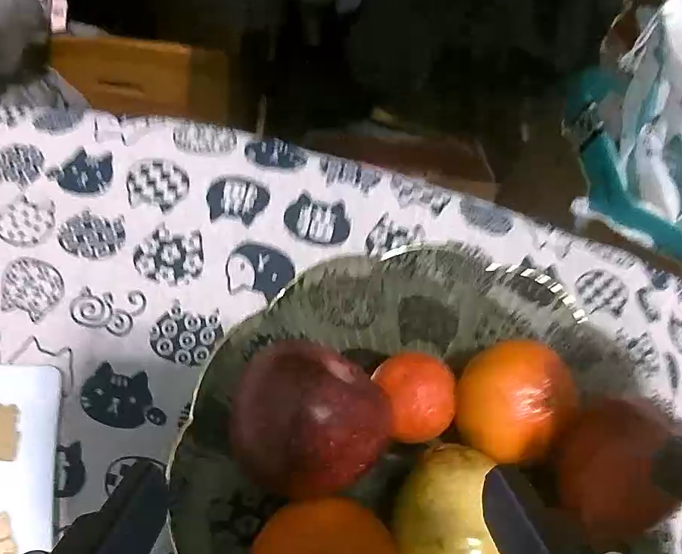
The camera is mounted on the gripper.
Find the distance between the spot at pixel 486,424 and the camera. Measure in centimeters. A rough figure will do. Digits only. 20
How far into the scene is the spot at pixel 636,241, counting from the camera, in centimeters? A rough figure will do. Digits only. 45
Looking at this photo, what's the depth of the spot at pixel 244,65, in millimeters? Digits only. 650
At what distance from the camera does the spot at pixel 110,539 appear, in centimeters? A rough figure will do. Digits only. 7
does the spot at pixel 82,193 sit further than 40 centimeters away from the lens Nope.
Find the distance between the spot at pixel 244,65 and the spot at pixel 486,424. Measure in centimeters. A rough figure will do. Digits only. 63
